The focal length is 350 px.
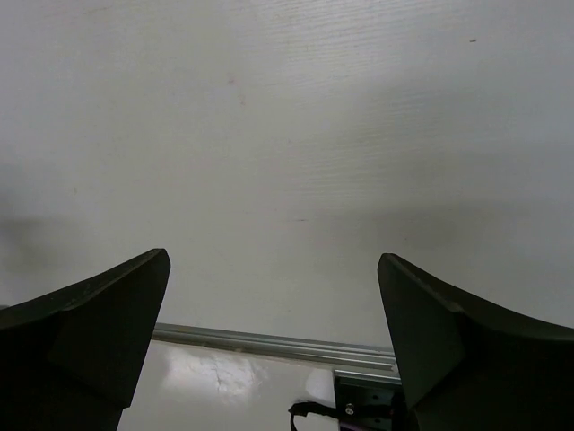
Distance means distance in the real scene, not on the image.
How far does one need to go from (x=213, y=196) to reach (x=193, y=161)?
0.04 meters

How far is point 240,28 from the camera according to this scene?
0.31 meters

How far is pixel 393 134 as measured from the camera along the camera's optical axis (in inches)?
11.95

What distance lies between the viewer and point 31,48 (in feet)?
1.26

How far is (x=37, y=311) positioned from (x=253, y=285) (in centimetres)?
34.2

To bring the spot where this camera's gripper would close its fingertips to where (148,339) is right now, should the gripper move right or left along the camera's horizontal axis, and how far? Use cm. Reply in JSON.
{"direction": "left", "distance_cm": 4.6}

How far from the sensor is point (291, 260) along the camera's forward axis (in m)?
0.39

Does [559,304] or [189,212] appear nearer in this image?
[559,304]

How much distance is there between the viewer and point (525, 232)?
300 millimetres

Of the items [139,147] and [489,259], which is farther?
[139,147]

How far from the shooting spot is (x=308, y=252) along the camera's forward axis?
377mm

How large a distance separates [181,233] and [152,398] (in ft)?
1.11

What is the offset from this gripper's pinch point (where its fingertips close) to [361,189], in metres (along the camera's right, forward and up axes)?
(0.077, 0.182, 0.047)

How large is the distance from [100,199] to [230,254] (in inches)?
7.26

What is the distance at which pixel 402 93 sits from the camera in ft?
0.95

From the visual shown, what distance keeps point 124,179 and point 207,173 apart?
116 millimetres

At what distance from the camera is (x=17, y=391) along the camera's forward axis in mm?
68

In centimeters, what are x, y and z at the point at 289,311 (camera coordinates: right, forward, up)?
(0.2, 41.7, -10.7)

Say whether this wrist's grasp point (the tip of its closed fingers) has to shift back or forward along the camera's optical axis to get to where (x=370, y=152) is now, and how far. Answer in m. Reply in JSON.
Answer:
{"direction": "forward", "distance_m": 0.166}

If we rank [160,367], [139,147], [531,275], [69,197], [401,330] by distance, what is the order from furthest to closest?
[160,367], [69,197], [139,147], [531,275], [401,330]

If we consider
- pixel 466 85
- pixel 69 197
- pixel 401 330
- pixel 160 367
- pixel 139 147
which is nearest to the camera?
pixel 401 330

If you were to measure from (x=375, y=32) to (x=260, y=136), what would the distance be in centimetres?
13.4

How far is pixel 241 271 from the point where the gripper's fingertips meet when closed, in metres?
0.27

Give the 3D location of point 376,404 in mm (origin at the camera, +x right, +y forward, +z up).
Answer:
(111, 433, -228)

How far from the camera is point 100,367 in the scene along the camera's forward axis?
3.77 inches

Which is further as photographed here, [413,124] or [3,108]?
[3,108]

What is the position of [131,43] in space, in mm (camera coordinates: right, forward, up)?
(-155, 346, 177)
